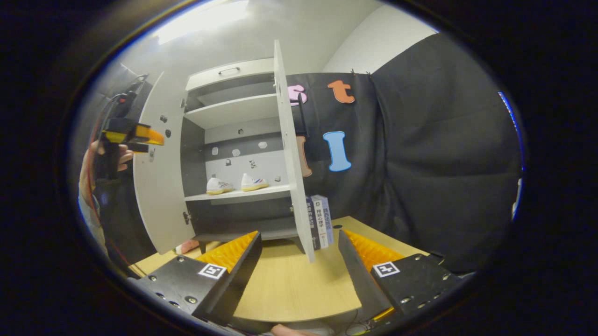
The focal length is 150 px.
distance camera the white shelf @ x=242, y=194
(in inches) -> 20.9
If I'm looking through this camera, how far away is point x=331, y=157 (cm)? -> 100.3
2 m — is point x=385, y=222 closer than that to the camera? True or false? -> true
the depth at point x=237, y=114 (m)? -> 0.691
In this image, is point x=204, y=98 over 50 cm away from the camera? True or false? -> true
